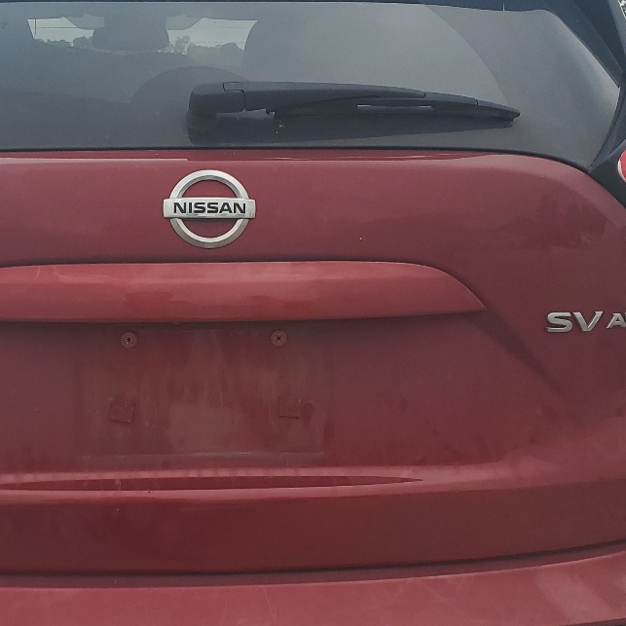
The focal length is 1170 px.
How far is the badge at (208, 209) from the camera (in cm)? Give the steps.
Opposite edges: (179, 180), (237, 238)
Physical size ≈ 9.6 cm
Apparent size = √((237 - 179)² + (238 - 180)²) = 82 px
Distance from the camera = focal length · physical size / apparent size = 1170 · 9.6 / 82 = 137.0 cm
